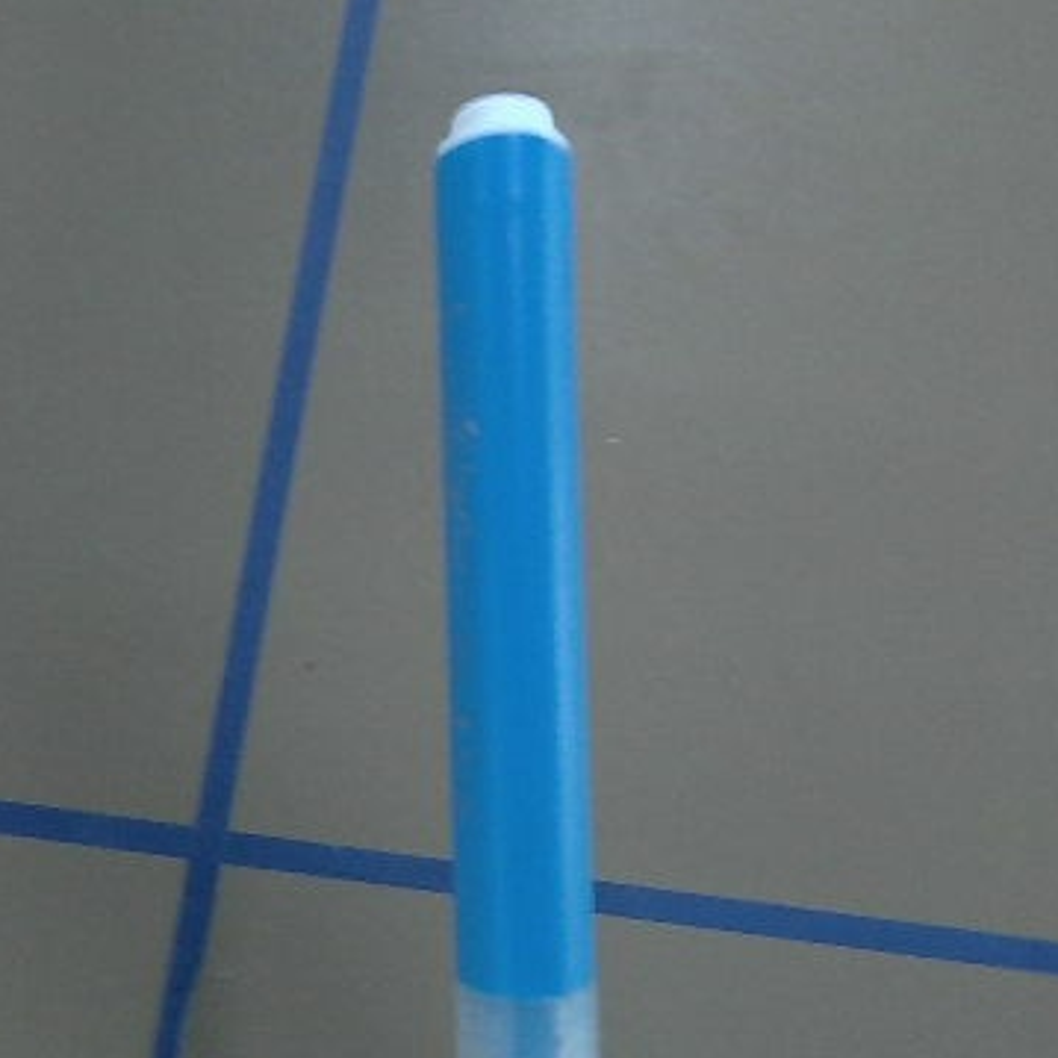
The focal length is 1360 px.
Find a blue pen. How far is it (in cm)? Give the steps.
Pixel: (508, 172)
Edges: (453, 673), (586, 669)
Size in the image = √((586 - 453)² + (673 - 669)²) = 133 px
Actual size ≈ 1.4 cm
Distance from the camera = focal length × actual size / size in the image = 1360 × 1.4 / 133 = 14.3 cm
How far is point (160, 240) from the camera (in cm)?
43.6
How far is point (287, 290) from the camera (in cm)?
42.8
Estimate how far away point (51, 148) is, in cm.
43.4
